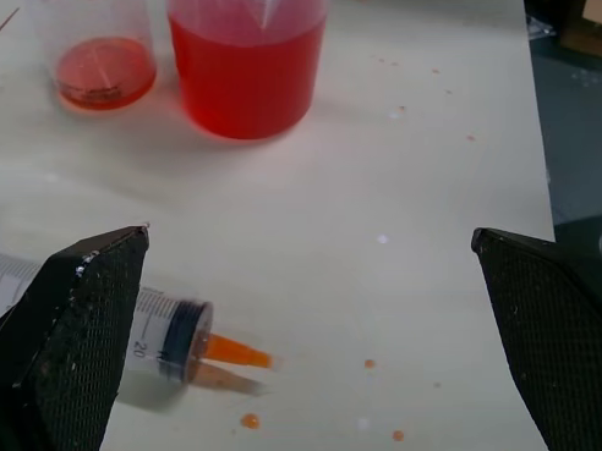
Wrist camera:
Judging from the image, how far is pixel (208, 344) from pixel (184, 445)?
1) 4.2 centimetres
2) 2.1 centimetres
1
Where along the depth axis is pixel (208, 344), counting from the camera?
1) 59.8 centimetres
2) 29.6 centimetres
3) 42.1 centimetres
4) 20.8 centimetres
4
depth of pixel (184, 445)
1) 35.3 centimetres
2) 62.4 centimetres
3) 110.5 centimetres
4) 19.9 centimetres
4
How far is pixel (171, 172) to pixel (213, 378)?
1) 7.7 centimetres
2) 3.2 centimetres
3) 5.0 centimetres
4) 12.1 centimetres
4
